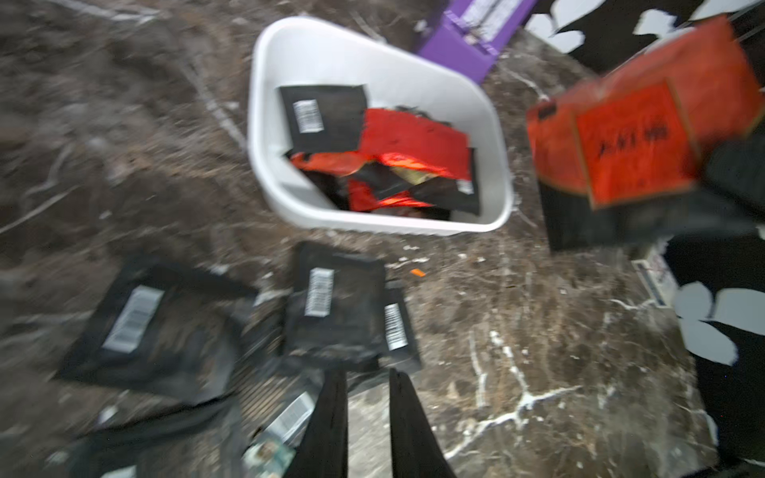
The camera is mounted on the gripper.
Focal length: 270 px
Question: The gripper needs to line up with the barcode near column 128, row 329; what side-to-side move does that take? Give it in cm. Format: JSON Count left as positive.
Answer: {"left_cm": 15.9}

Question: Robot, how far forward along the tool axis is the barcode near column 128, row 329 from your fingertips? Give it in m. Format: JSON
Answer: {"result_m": 0.065}

